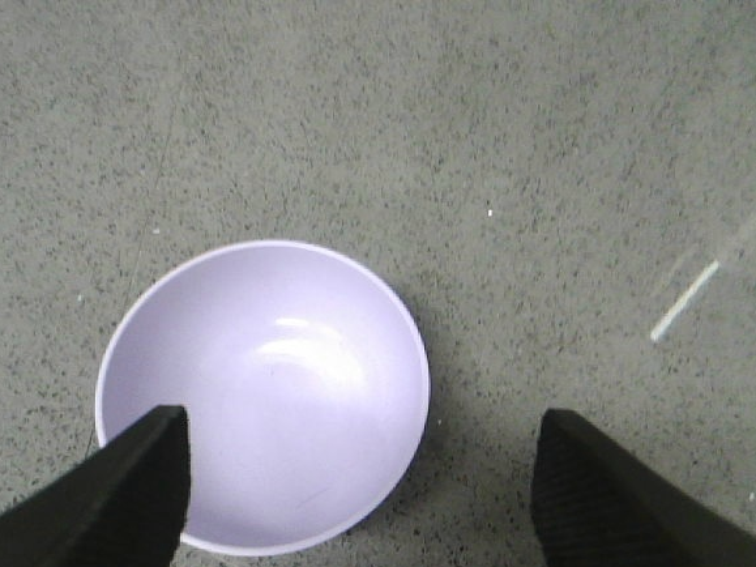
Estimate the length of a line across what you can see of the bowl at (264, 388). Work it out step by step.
Real size ≈ 13.5 cm
Opposite edges: (167, 275), (369, 510)
Size in the image = √((369 - 167)² + (510 - 275)²) = 310 px
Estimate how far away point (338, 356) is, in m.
0.313
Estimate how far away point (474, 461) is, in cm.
31.2
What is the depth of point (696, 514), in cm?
8.4
